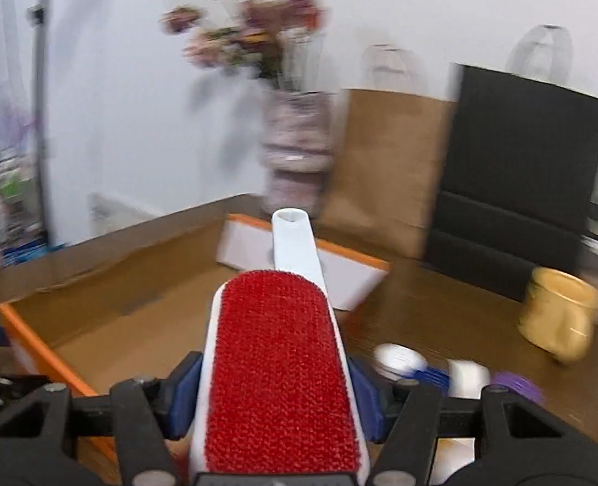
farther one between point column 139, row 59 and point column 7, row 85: Point column 7, row 85.
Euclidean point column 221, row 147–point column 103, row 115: 56.7 cm.
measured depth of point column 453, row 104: 56.2 cm.
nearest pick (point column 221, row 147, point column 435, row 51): Point column 435, row 51.
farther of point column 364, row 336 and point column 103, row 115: Point column 103, row 115.
